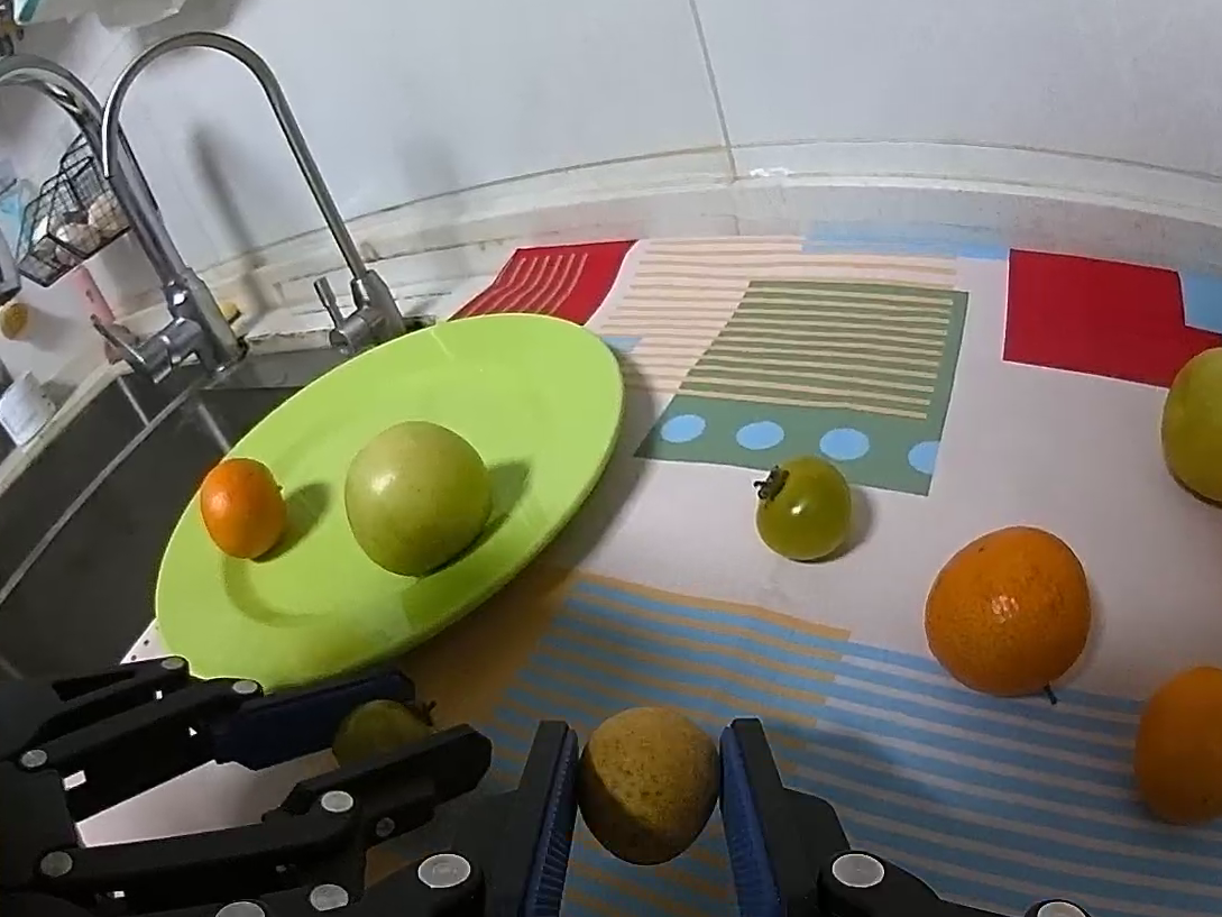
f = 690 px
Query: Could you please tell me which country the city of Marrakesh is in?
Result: Morocco
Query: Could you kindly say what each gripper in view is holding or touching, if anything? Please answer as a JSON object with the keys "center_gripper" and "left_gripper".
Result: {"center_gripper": "a round yellow-brown fruit", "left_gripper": "a small round green fruit seems to be between its jaws"}
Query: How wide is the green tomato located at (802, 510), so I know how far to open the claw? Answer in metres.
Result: My estimate is 0.027 meters.
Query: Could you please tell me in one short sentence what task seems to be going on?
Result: The robot seems to be sorting or moving fruit, perhaps onto the plate.
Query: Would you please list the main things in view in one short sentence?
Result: There are two grippers, a green plate, several round orange, green and brown fruits, a patterned cloth, two faucets, a sink and a wire basket.
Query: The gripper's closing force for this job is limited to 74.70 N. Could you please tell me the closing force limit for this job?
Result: 74.70 N
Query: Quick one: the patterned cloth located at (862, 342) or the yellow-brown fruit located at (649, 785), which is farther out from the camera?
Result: That would be the patterned cloth.
